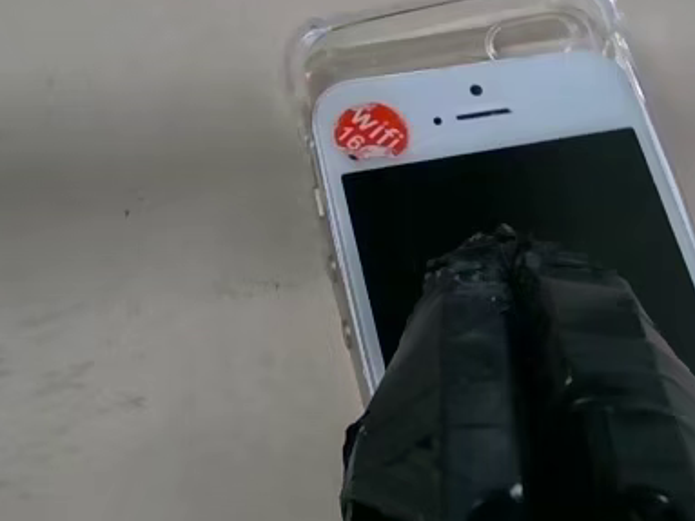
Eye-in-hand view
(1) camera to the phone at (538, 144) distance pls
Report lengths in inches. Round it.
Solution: Around 5 inches
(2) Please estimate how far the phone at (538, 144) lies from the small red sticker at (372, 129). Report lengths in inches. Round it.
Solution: Around 1 inch
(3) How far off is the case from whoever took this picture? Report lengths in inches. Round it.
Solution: Around 5 inches
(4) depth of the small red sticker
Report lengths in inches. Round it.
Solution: Around 5 inches
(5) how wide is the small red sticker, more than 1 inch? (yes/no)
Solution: No
